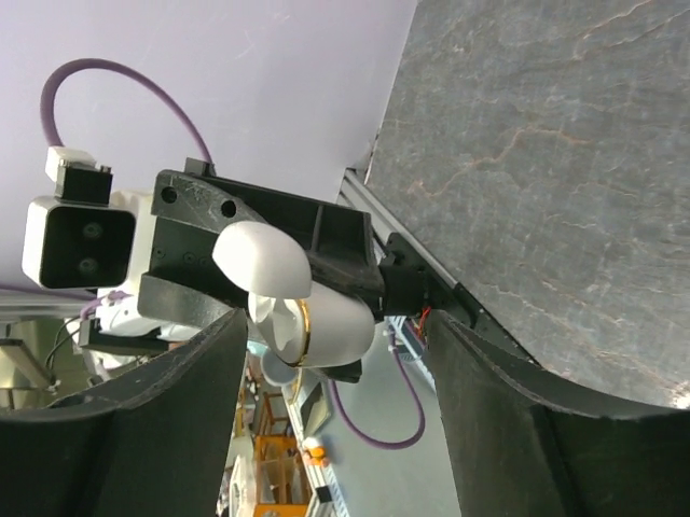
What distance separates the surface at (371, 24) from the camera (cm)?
approximately 64.0 cm
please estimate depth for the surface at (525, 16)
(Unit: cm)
approximately 40.4 cm
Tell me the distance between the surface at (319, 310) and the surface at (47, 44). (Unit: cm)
approximately 61.2 cm
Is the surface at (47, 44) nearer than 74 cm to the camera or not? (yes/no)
yes
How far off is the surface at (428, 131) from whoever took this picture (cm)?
approximately 54.2 cm
